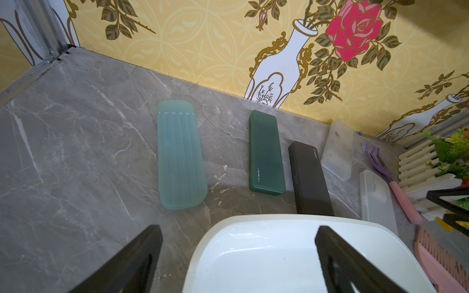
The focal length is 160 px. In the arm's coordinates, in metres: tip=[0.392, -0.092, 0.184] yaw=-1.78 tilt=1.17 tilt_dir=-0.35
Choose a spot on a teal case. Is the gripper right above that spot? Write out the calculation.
Teal case: at (179, 154)
Spot straight below the gripper: (205, 255)
Error right in the picture ≈ -0.055 m
Error up in the picture ≈ 0.158 m
Picture right, in the arm's axes = (cos(yaw), sin(yaw)) = (cos(-1.78), sin(-1.78)) = (-0.208, -0.978)
Picture up, in the arm's axes = (-sin(yaw), cos(yaw)) = (0.978, -0.208)
Move = error right · picture right + error up · picture up = -0.055 · (-0.208, -0.978) + 0.158 · (0.978, -0.208) = (0.166, 0.021) m
New position = tip + move = (0.392, -0.092) + (0.166, 0.021) = (0.558, -0.071) m
Length of the move = √(0.166² + 0.021²) = 0.167 m
Lined up (within 0.02 m)? 0.167 ≥ 0.02, so no
